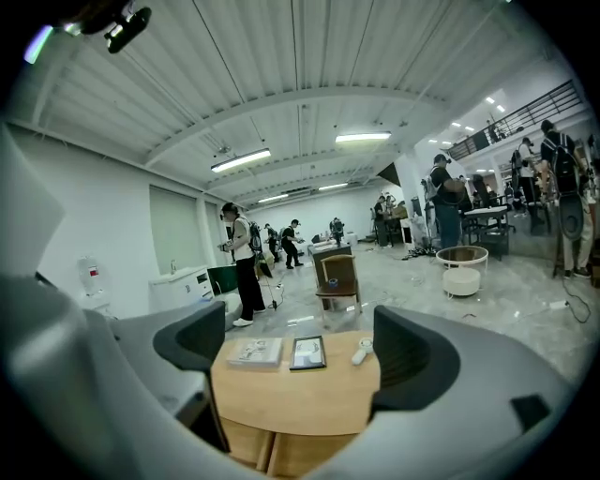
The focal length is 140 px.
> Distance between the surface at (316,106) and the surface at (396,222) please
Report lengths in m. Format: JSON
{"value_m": 4.06}
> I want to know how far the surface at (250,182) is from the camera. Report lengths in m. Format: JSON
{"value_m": 4.10}
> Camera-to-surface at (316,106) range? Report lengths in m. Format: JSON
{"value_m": 1.74}
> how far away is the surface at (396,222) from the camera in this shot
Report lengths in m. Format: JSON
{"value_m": 4.10}
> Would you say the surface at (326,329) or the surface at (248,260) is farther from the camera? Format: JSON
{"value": "surface at (248,260)"}
